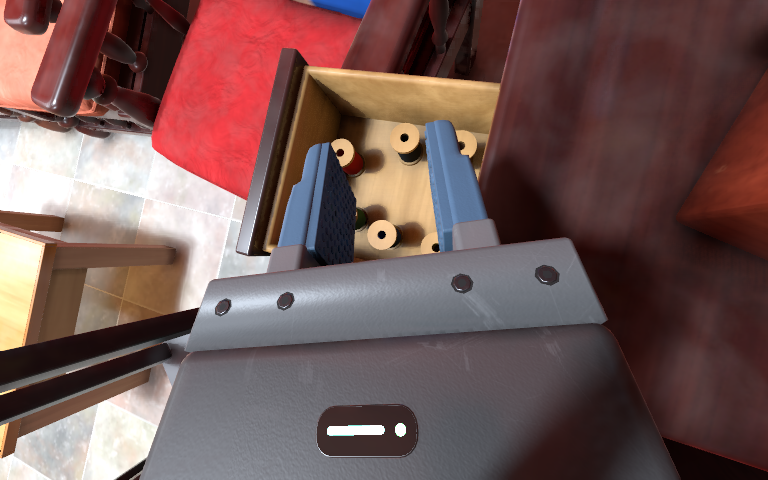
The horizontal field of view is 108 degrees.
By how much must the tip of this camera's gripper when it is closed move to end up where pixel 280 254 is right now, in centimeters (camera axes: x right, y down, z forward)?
(-3.3, 3.8, -4.2)

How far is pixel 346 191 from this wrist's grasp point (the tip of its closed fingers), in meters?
0.02

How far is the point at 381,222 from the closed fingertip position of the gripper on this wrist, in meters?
0.13

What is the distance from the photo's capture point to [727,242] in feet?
0.42

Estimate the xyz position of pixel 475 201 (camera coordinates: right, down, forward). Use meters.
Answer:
(0.027, -0.011, 0.082)

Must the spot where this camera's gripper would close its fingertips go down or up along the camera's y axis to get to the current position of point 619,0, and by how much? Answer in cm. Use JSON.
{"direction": "up", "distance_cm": 9.0}

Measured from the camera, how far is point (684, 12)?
0.14m

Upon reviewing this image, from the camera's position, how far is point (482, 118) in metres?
0.25

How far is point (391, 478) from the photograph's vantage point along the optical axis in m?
0.05

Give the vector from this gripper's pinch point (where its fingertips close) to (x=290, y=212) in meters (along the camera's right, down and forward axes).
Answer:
(-0.033, 0.024, -0.031)

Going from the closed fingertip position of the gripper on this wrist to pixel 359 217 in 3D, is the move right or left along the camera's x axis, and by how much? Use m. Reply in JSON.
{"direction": "left", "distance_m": 0.025}

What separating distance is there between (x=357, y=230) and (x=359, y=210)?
2.5 centimetres

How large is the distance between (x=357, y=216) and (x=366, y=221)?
0.03 metres

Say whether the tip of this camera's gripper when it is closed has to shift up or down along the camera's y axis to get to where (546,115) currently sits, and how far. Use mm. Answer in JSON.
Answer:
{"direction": "up", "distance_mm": 33}

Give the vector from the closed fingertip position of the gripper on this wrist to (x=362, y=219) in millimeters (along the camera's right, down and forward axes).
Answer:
(-23, 12, 157)

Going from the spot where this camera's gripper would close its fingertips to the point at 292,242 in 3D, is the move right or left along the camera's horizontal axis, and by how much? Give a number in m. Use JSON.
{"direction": "left", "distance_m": 0.030}

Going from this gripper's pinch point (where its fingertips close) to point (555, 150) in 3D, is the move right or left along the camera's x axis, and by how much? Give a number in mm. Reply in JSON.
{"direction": "right", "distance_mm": 90}

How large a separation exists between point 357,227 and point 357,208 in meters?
0.02

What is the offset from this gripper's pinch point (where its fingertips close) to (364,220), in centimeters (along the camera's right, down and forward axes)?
(-2.1, 1.3, 16.4)

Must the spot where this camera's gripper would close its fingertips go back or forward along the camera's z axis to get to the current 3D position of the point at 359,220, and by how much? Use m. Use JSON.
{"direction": "forward", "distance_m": 0.149}
